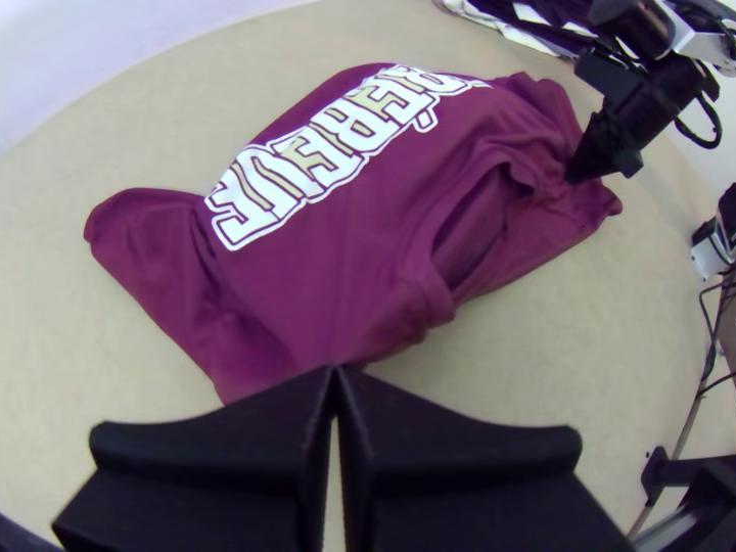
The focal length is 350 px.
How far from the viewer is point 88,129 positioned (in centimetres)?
27.3

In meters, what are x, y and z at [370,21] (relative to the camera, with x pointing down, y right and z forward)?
(-0.366, 0.013, 0.413)

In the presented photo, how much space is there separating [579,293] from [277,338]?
0.265 meters

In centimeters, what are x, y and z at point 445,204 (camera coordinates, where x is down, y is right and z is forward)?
(-4.8, 5.3, 23.3)

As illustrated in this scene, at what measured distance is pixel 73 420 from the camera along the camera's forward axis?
174 millimetres

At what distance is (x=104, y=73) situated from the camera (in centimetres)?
34.6

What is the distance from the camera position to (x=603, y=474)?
223 mm

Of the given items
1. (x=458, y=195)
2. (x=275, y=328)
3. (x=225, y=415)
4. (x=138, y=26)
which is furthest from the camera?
(x=138, y=26)

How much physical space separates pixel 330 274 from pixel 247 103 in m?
0.220

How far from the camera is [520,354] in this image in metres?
0.253

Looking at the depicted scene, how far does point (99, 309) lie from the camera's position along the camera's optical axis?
211 millimetres

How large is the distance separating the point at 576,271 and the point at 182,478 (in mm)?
343

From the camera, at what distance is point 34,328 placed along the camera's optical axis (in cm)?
19.1

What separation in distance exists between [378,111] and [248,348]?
0.638 ft

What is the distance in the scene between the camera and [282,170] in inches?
9.56

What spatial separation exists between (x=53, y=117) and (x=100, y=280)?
0.284 meters

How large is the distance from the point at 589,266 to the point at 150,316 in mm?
384

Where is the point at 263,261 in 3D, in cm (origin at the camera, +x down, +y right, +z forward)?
(-1.0, -6.7, 21.9)

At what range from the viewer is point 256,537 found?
0.030 m

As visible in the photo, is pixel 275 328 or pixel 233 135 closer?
pixel 275 328

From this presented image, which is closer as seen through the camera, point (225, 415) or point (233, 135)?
point (225, 415)

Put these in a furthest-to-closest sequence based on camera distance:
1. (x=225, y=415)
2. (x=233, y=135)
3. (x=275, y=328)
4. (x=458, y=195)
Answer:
(x=233, y=135) → (x=458, y=195) → (x=275, y=328) → (x=225, y=415)
